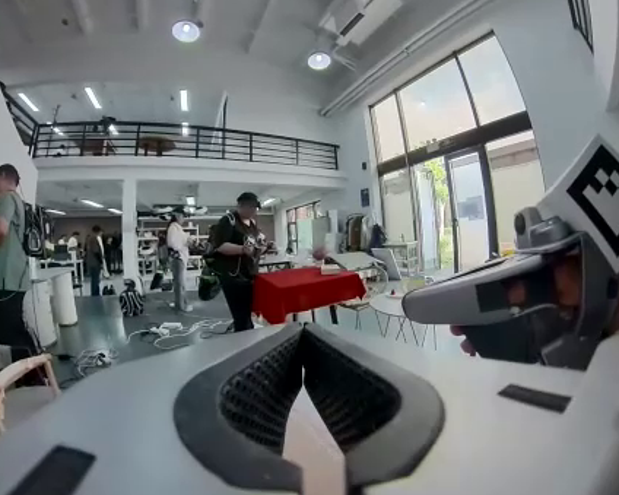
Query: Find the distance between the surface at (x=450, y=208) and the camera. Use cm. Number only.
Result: 387.8
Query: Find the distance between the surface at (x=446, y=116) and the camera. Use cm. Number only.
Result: 353.3
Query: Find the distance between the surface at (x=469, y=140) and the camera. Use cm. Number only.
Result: 323.9
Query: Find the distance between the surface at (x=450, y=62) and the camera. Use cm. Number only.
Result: 311.0
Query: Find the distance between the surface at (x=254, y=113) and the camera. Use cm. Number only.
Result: 500.0
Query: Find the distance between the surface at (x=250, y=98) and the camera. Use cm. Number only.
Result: 487.9
